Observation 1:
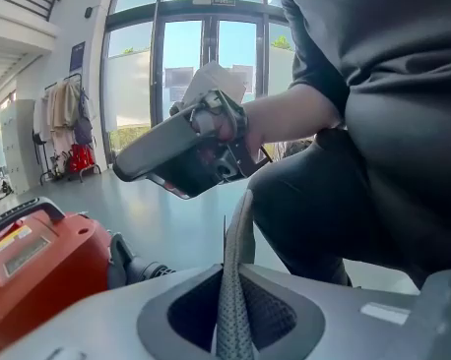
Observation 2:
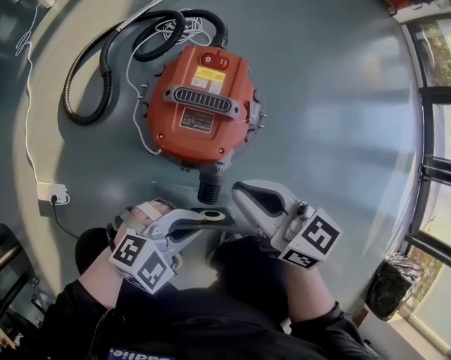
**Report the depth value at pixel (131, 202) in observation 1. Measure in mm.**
~1122 mm

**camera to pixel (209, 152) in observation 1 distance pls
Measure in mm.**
~180 mm

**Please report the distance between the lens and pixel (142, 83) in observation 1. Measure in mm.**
~1875 mm

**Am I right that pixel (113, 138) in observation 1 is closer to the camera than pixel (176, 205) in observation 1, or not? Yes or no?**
no

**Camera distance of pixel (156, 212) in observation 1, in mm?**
~1026 mm

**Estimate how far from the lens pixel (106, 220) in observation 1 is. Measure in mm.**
~876 mm

